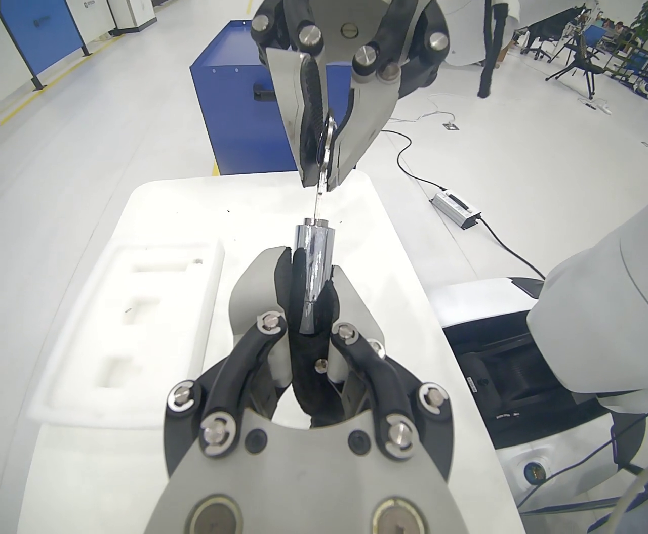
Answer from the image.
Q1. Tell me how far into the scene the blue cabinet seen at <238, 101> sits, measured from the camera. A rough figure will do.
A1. 0.55 m

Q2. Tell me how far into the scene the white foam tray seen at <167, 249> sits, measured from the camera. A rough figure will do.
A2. 0.44 m

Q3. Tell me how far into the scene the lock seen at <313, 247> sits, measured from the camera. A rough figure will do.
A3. 0.11 m

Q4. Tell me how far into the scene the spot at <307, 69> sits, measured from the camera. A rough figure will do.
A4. 0.10 m

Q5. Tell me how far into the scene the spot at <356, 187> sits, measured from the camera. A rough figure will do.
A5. 0.61 m

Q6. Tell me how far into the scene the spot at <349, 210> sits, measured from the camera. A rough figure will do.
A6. 0.56 m

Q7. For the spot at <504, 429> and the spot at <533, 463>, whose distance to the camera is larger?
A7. The spot at <504, 429>

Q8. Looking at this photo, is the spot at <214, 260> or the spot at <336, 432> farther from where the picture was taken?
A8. The spot at <214, 260>

